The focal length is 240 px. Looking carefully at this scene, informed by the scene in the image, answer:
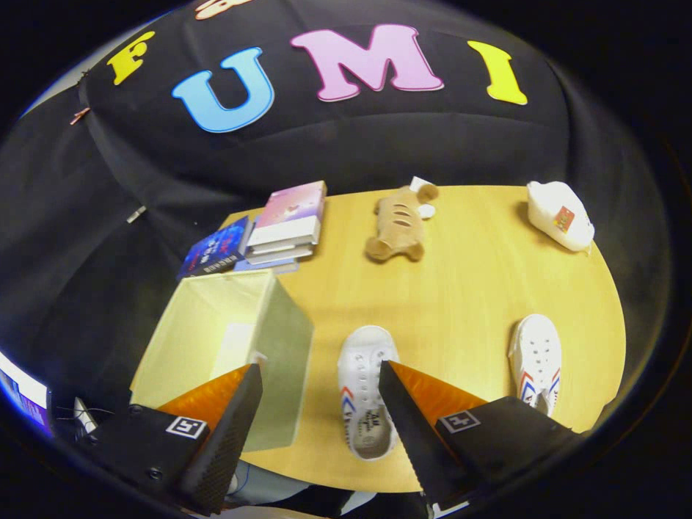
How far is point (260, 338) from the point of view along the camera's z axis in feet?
0.79

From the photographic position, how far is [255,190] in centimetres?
81.2

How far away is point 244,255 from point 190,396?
1.550 ft

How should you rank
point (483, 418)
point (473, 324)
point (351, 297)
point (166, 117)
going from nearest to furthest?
point (483, 418) < point (473, 324) < point (351, 297) < point (166, 117)

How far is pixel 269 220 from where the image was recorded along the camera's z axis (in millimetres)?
540

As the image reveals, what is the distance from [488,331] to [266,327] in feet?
1.09

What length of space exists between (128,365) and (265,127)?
115.5cm

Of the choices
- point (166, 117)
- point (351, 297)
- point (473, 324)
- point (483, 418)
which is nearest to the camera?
point (483, 418)

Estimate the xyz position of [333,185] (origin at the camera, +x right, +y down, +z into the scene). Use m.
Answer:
(-0.038, -0.288, 0.779)

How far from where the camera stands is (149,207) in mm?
782

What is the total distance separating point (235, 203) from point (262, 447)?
3.028 feet

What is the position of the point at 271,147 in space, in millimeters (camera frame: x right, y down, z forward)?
(-227, -416, 672)

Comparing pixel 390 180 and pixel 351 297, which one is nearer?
pixel 351 297

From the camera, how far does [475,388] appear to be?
26.0 centimetres

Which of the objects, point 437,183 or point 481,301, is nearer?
point 481,301

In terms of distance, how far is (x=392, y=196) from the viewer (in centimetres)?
55.6

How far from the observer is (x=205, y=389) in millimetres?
90

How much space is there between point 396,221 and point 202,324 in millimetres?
435

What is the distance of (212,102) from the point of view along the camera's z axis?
20.03 inches

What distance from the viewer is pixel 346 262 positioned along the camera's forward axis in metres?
0.51

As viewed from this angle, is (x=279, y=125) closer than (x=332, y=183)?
Yes

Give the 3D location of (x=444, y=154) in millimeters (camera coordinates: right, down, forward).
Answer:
(314, -376, 643)

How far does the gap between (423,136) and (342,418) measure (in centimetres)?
79.2
